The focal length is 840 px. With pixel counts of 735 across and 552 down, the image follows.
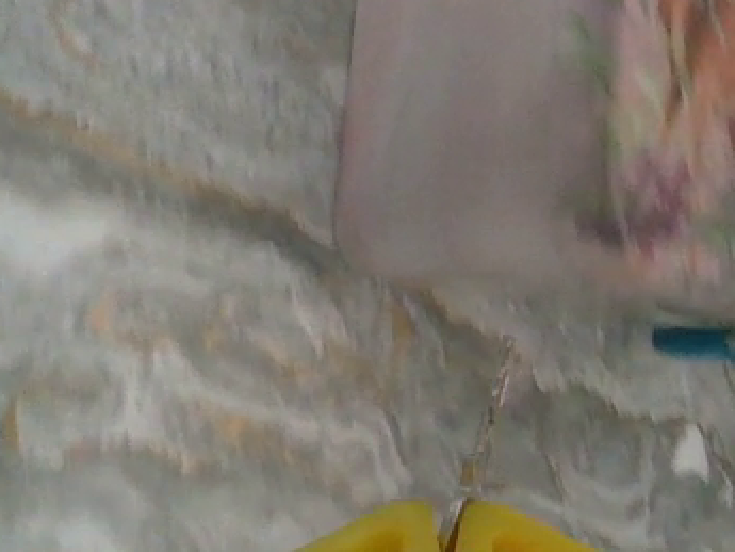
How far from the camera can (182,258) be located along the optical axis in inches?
7.08

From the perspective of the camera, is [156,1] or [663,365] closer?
[156,1]

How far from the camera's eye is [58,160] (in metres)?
0.166

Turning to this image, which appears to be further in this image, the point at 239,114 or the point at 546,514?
the point at 546,514

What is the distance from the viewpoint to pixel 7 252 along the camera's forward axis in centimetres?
16.0

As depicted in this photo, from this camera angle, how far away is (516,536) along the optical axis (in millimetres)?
82

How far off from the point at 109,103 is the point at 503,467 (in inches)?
5.54

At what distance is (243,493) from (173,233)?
5.9 centimetres

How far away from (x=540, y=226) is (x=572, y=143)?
0.59 inches

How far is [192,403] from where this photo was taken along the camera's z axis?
0.181 metres

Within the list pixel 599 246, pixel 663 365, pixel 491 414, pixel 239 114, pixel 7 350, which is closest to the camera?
pixel 599 246

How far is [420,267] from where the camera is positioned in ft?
0.584

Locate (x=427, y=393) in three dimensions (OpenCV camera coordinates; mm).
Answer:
(16, 30, 218)

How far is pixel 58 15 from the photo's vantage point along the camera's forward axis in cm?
16.5

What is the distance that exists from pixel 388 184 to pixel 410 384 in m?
0.060

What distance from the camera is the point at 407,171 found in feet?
0.565

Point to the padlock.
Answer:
[706,344]

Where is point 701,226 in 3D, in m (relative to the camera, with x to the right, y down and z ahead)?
(0.059, -0.009, 0.144)
